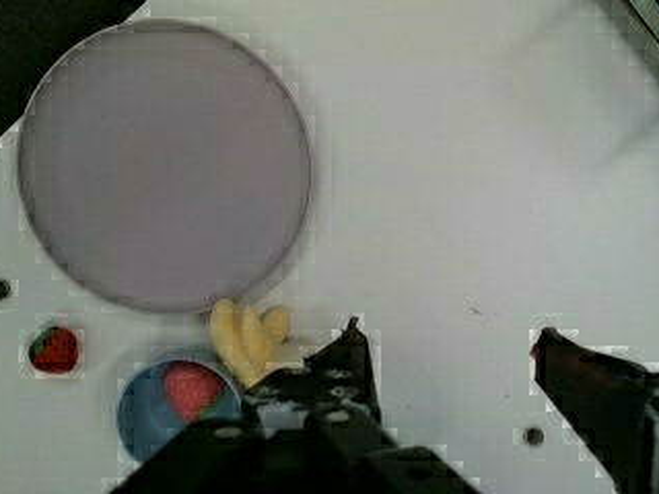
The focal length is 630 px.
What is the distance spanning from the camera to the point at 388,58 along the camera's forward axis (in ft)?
1.851

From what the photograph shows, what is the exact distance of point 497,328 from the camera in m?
0.554

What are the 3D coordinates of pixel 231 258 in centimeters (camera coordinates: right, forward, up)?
(-8.5, 55.2, -1.0)

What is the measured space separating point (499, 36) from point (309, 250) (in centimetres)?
25.4

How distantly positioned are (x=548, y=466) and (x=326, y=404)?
1.635ft

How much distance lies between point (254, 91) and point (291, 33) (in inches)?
2.51

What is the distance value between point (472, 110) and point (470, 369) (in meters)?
0.228

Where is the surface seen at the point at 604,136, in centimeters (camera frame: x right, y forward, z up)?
(24.2, 55.9, 9.7)

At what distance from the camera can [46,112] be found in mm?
542

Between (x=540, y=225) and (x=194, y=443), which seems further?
(x=540, y=225)

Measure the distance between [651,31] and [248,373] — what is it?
1.481 ft

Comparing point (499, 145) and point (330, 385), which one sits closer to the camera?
point (330, 385)

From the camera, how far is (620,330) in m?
0.553

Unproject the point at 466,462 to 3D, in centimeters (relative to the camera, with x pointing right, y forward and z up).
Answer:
(11.8, 54.9, -18.5)

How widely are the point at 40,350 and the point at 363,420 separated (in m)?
0.510

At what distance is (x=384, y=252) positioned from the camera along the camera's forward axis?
0.558 metres

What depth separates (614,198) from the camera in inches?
21.94

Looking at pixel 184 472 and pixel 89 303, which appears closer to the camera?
pixel 184 472

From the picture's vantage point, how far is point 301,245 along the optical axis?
559 mm

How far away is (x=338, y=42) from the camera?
56.5 centimetres

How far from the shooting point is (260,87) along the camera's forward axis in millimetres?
554
